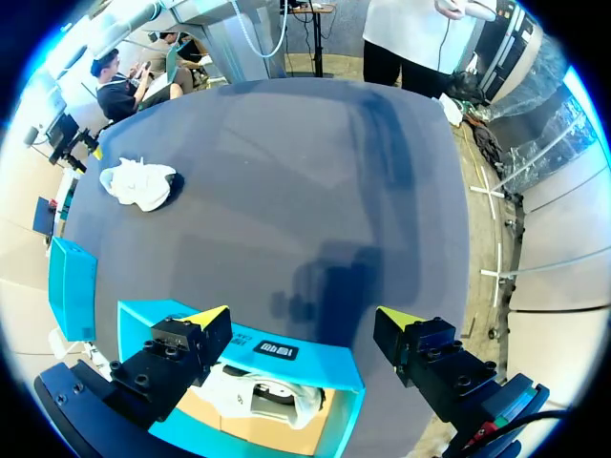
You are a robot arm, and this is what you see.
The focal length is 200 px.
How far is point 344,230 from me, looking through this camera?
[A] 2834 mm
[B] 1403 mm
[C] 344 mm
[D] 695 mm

C

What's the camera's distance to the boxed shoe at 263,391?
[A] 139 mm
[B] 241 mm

B

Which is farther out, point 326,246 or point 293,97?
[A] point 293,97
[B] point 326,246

A

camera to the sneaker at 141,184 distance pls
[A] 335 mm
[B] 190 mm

A

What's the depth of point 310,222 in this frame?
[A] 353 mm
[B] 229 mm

A

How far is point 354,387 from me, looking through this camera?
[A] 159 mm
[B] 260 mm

A

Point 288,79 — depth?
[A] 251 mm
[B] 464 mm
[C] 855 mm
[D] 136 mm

B

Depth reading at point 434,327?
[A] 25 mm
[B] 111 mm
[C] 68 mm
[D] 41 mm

C

